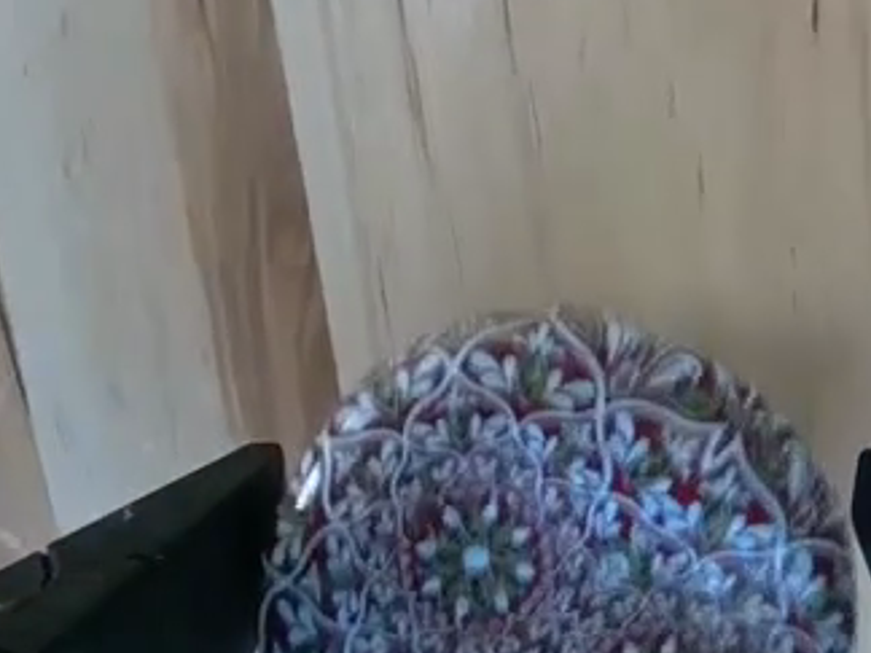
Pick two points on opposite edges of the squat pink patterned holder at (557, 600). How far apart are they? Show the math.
Physical size ≈ 5.8 cm
Edge pixels: (267, 567), (850, 567)
Apparent size = 850 - 267 = 583 px
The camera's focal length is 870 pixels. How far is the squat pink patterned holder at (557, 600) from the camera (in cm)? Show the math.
Distance from the camera = focal length × physical size / apparent size = 870 × 5.8 / 583 = 8.7 cm
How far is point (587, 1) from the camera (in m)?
0.119
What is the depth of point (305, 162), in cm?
12.0
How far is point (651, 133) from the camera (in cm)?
12.1
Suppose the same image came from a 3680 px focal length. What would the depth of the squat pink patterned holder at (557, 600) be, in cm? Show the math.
Distance from the camera = focal length × physical size / apparent size = 3680 × 5.8 / 583 = 36.6 cm
